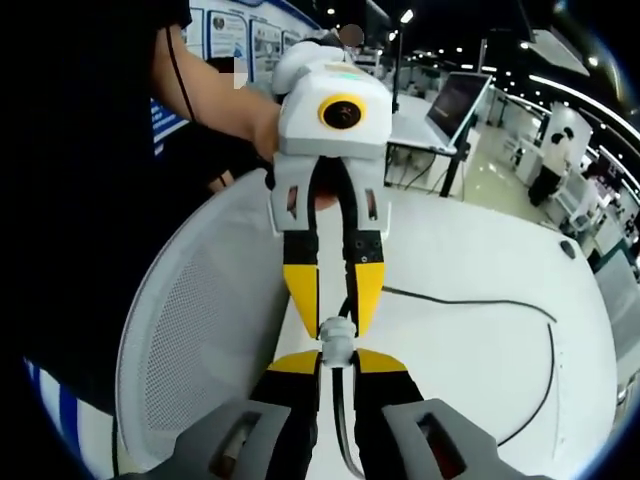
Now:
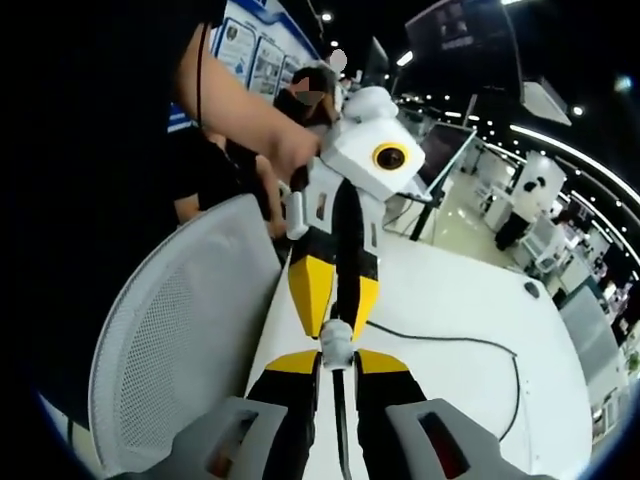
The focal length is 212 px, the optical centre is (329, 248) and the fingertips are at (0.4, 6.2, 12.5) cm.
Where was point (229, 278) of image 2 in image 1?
[250, 255]
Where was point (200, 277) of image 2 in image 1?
[220, 257]
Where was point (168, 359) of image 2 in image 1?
[193, 342]
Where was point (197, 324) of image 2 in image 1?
[221, 305]
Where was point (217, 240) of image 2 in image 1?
[232, 219]
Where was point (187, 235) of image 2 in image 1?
[199, 221]
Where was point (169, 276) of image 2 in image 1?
[186, 262]
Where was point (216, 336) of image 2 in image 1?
[244, 313]
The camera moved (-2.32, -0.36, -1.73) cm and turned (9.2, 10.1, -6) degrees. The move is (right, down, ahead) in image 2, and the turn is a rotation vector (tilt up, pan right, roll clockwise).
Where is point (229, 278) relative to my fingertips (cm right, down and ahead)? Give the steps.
Match in image 1: (250, 255)
Lens distortion: too large to triangulate
Depth by eye: about 29.2 cm
Right of the camera: about -15.1 cm
Down from the camera: about 4.5 cm
From the fingertips = (right, down, depth) - fingertips = (-15.1, 4.5, 29.2) - (0.4, 6.2, 12.5) = (-15.5, -1.7, 16.7) cm
Would the fingertips close on that exact spot? no
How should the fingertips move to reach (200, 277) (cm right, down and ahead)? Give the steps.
Match in image 1: (220, 257)
Lens distortion: too large to triangulate
Depth by eye: about 24.2 cm
Right of the camera: about -17.1 cm
Down from the camera: about 3.8 cm
From the fingertips = (right, down, depth) - fingertips = (-17.1, 3.8, 24.2) - (0.4, 6.2, 12.5) = (-17.5, -2.4, 11.7) cm
Would the fingertips close on that exact spot? no
